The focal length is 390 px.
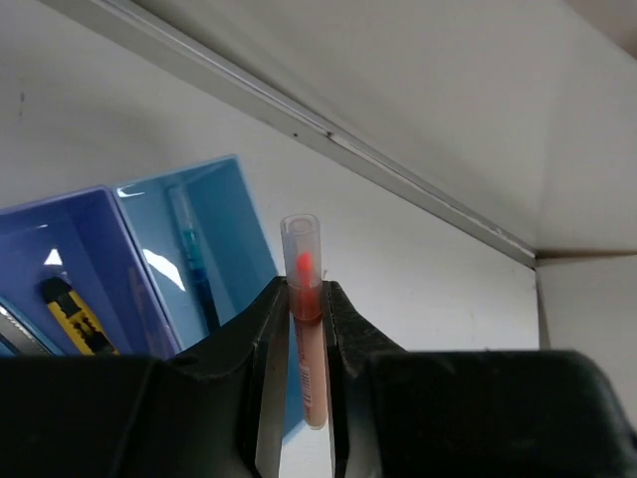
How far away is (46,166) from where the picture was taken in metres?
0.222

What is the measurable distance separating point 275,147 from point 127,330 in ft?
0.624

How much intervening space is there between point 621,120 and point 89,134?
0.412m

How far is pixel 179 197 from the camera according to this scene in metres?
0.268

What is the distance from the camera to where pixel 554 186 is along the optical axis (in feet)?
1.554

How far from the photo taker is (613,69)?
274 millimetres

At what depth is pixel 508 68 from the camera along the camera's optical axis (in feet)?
0.933

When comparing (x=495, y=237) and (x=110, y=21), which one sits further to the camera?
(x=495, y=237)

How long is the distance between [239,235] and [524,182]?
387 millimetres

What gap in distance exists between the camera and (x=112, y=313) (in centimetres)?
23.1

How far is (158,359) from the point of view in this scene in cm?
3.9

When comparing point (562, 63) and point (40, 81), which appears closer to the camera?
point (40, 81)

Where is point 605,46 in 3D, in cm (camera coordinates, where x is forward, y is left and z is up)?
(25.7, -18.9, 13.2)

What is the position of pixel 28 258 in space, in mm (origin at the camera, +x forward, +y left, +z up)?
(208, 158, -7)

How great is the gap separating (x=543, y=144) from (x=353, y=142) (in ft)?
0.624

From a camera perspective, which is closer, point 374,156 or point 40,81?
point 40,81

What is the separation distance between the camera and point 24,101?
21.9 cm

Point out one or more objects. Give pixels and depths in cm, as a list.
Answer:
- pink-red pen (303,267): 12.5 cm
- light blue bin (221,214): 25.0 cm
- pale blue-grey pen (188,247): 27.1 cm
